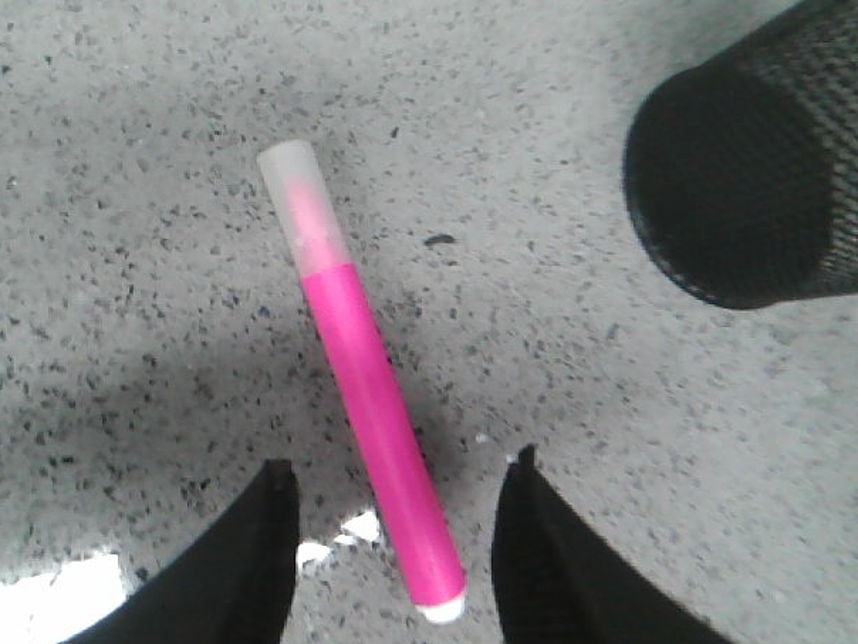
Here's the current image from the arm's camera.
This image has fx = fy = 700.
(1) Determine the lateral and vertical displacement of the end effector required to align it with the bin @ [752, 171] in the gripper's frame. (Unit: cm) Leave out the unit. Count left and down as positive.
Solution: (-9.1, -4.2)
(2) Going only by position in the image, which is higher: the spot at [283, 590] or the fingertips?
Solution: the fingertips
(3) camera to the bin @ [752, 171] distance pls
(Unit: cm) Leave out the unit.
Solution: 18.2
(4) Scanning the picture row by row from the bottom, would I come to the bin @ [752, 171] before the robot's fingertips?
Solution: no
